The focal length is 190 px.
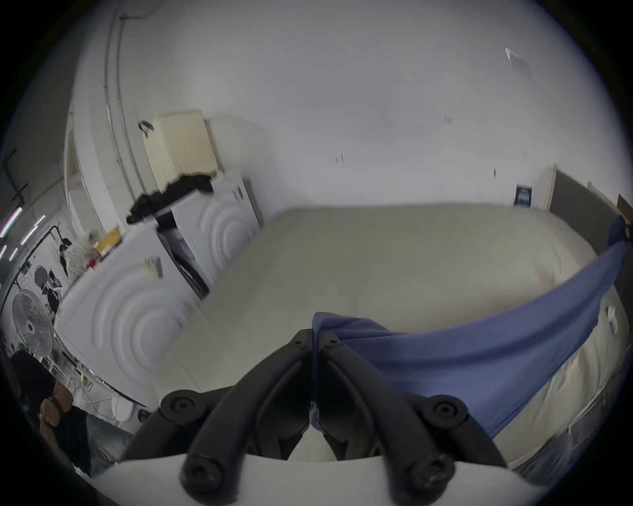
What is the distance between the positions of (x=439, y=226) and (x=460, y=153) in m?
0.523

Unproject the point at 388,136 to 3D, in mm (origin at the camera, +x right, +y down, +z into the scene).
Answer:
(381, -629, 828)

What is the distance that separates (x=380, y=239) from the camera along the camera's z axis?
0.708 metres

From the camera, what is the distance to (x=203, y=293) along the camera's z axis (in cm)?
79.9

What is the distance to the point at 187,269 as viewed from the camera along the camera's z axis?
735 millimetres

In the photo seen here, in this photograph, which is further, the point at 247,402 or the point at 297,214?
the point at 297,214

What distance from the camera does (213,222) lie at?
0.830 metres

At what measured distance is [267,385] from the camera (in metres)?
0.059

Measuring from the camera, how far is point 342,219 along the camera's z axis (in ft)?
2.975

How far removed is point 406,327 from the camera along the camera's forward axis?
1.299 ft

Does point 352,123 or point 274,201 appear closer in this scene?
point 352,123

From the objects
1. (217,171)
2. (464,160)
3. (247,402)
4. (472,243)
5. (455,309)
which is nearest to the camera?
(247,402)

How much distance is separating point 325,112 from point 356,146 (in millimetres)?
259

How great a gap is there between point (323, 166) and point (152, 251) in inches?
37.97

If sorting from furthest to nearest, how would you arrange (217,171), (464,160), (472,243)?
(217,171)
(464,160)
(472,243)

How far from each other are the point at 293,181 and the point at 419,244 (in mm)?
837

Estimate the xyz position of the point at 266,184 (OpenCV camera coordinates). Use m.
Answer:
(-0.336, -0.463, 1.173)

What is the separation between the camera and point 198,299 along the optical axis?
28.47 inches

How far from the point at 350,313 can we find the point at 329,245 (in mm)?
336

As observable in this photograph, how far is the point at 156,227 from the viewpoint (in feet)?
1.766

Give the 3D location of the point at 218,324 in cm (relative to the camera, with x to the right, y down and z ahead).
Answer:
(-31.3, 22.6, 51.7)

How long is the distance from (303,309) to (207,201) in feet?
2.275

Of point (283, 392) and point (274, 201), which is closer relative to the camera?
point (283, 392)
